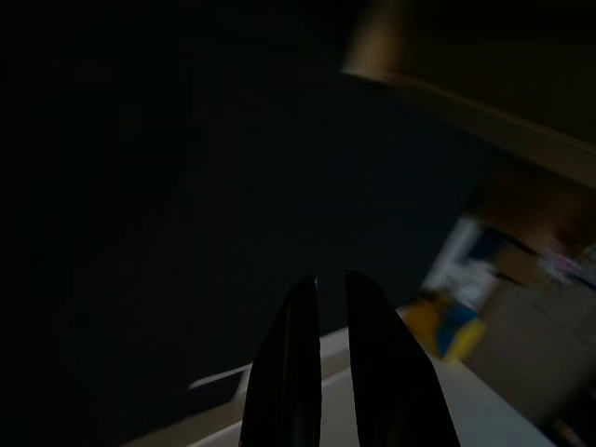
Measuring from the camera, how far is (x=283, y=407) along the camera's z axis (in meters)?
0.066
